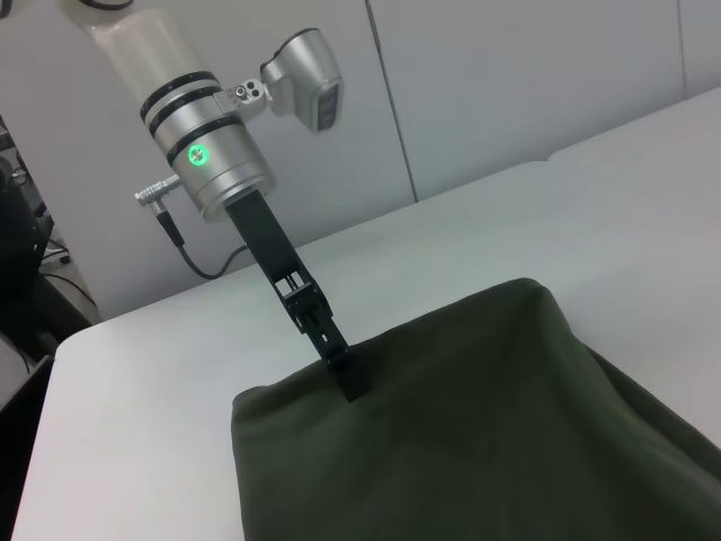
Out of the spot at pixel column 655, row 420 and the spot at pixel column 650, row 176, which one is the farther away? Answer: the spot at pixel column 650, row 176
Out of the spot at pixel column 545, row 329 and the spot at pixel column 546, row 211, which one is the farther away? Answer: the spot at pixel column 546, row 211
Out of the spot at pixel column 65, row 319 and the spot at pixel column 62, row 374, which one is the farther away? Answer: the spot at pixel column 65, row 319
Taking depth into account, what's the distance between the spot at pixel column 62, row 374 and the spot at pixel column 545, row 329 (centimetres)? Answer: approximately 47.4 cm
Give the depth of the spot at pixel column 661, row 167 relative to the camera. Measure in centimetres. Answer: approximately 72.7 cm
